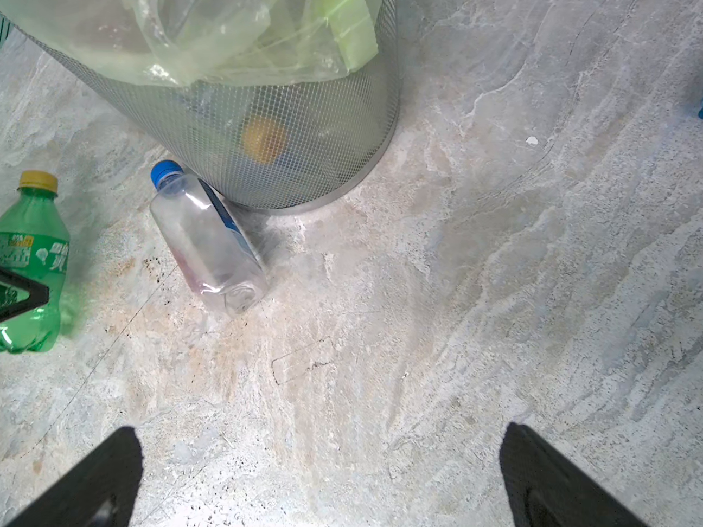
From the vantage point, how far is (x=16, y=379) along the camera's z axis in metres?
0.35

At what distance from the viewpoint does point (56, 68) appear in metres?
0.48

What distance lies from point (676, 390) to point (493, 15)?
323mm

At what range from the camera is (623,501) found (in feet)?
0.78

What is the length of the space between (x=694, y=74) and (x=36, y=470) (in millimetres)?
630

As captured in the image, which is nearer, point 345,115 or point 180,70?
point 180,70

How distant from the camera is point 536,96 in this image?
32.3cm

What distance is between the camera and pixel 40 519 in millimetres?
62

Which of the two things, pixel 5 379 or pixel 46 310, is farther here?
pixel 5 379

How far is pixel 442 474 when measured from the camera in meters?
0.26

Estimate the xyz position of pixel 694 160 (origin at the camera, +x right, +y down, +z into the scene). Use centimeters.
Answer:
(24.6, -7.1, 28.4)

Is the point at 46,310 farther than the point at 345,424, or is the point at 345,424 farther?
the point at 46,310

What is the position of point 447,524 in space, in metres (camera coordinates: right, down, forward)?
(0.059, 0.154, 0.251)

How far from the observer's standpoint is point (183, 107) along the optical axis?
188 mm

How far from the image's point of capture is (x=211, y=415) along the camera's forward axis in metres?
0.30

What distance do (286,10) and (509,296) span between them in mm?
231

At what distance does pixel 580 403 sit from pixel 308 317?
0.633 ft

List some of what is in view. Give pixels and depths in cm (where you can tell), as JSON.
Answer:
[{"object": "green bottle", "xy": [25, 261], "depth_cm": 29.3}, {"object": "bin", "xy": [319, 103], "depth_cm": 21.9}, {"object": "clear bottle", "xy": [205, 244]}]
